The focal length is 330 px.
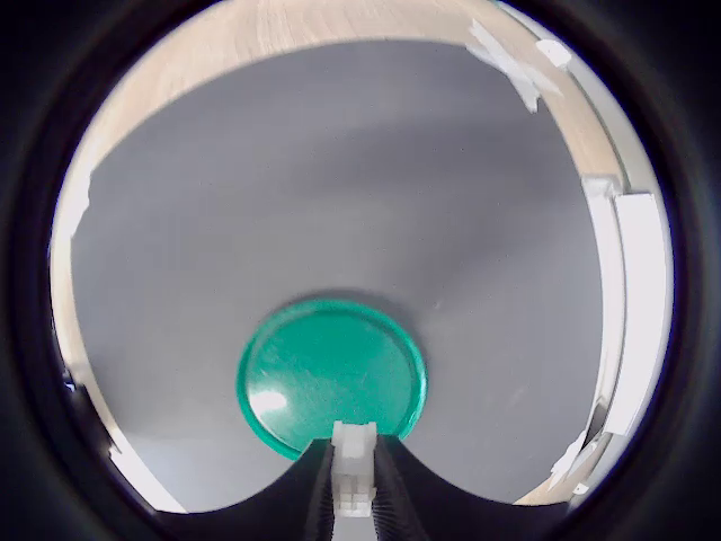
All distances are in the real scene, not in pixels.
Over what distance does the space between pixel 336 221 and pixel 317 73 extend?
87 mm

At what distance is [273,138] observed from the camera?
0.424ft

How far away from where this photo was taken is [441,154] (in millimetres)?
141

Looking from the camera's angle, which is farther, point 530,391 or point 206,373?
point 530,391

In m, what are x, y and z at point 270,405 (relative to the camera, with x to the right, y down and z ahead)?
(-0.043, 0.058, 0.131)

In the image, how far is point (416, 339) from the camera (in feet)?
0.47

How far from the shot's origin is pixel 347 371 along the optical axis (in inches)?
5.34

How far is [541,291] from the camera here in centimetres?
15.2

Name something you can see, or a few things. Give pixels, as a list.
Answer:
- tiny white plastic terminal (355, 467)

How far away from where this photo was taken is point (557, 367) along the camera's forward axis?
157 millimetres

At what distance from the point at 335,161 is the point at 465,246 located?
0.07 m

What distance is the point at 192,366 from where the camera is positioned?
0.13 metres

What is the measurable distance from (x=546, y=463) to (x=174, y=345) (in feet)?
0.96

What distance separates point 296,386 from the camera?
0.13 meters

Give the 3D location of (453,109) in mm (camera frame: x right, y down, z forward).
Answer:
(49, -93, 142)

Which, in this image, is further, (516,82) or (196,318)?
(516,82)

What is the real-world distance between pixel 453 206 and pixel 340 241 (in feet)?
0.18
